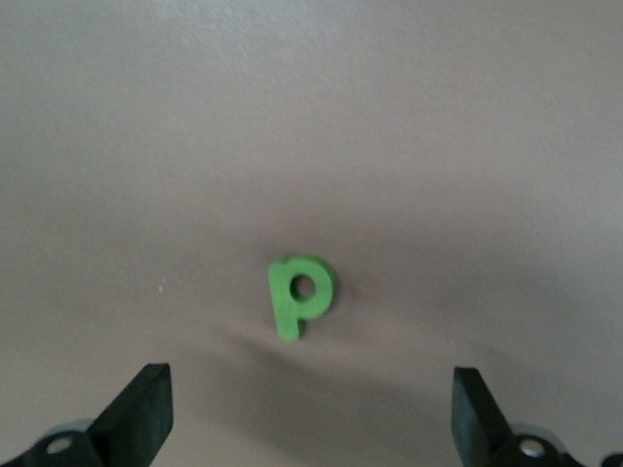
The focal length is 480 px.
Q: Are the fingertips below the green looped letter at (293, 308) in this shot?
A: yes
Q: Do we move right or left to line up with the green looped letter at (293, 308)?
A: left
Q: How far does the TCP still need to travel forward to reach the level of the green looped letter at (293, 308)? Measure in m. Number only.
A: 0.024
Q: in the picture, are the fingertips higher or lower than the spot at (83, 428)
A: higher
